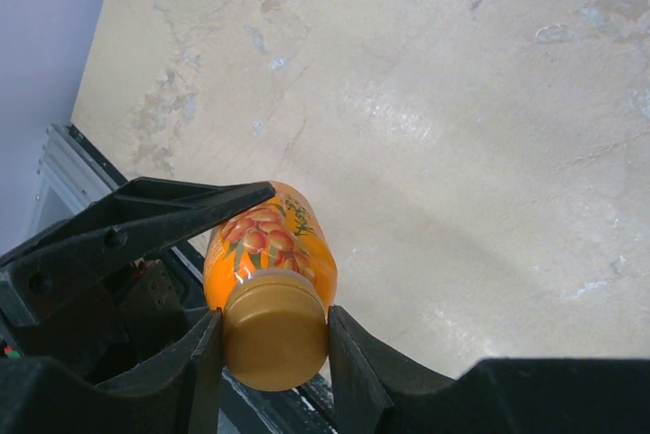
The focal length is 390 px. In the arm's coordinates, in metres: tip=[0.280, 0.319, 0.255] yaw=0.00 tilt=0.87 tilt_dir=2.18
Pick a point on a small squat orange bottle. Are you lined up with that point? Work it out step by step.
Small squat orange bottle: pixel (269, 262)
Going straight down, the gripper lands at: (276, 318)
Offset right in the image ≈ -0.009 m
Offset up in the image ≈ 0.019 m
Image right, in the arm's axes = (cos(yaw), sin(yaw)) = (cos(0.00), sin(0.00)) = (1.000, 0.000)
Image up, in the arm's axes = (-sin(yaw), cos(yaw)) = (0.000, 1.000)
Move = offset right × image right + offset up × image up = -0.009 × (1.000, 0.000) + 0.019 × (0.000, 1.000) = (-0.009, 0.019) m
Goal = tip + move = (0.280, 0.319) + (-0.009, 0.019) = (0.271, 0.338) m
Length of the move = √((-0.009)² + 0.019²) = 0.021 m
Lined up (within 0.02 m)? 0.021 ≥ 0.02, so no
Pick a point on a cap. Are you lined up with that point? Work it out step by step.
Cap: pixel (274, 321)
Going straight down, the gripper lands at: (276, 318)
Offset right in the image ≈ 0.011 m
Offset up in the image ≈ 0.005 m
Image right, in the arm's axes = (cos(yaw), sin(yaw)) = (cos(0.00), sin(0.00)) = (1.000, 0.000)
Image up, in the arm's axes = (-sin(yaw), cos(yaw)) = (0.000, 1.000)
Move = offset right × image right + offset up × image up = 0.011 × (1.000, 0.000) + 0.005 × (0.000, 1.000) = (0.011, 0.005) m
Goal = tip + move = (0.280, 0.319) + (0.011, 0.005) = (0.291, 0.324) m
Length of the move = √(0.011² + 0.005²) = 0.012 m
Lined up (within 0.02 m)? 0.012 < 0.02, so yes
